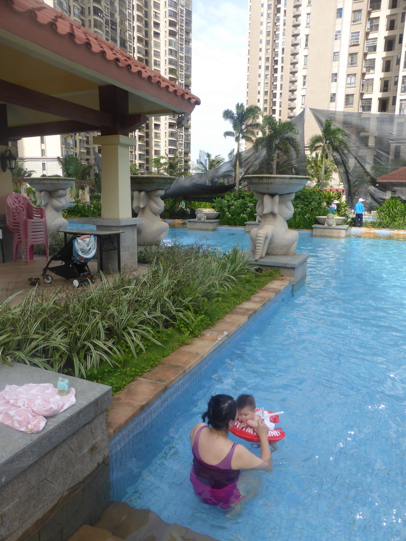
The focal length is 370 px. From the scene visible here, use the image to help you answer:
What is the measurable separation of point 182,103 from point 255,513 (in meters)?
5.43

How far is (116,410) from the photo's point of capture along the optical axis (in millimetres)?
2557

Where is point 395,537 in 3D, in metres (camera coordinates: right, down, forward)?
(1.07, 1.48, 2.08)

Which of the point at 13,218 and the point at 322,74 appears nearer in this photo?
the point at 13,218

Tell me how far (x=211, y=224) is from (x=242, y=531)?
596 inches

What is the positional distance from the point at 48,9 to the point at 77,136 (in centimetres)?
6027

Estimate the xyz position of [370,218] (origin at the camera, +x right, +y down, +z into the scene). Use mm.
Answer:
(8497, -2618, 19000)

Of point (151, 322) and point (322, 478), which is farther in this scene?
point (151, 322)

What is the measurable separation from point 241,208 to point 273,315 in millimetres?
12185

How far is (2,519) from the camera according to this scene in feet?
5.16

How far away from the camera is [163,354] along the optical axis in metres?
3.48

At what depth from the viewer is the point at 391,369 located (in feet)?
13.0

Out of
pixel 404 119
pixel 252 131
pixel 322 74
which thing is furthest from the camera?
pixel 322 74

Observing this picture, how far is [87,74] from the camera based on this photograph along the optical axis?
5016mm

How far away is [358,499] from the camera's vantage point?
2.35 metres

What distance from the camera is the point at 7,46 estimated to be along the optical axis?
4.67m

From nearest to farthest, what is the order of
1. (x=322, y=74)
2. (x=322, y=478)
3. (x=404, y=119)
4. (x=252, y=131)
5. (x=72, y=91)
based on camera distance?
1. (x=322, y=478)
2. (x=72, y=91)
3. (x=404, y=119)
4. (x=252, y=131)
5. (x=322, y=74)

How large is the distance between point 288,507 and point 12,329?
2360mm

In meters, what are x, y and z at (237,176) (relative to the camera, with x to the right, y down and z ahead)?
(1.64, -4.53, 17.97)

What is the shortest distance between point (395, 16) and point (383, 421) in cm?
5107

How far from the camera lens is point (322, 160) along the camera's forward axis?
1013 inches

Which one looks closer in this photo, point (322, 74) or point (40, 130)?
point (40, 130)

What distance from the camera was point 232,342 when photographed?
4.38 m
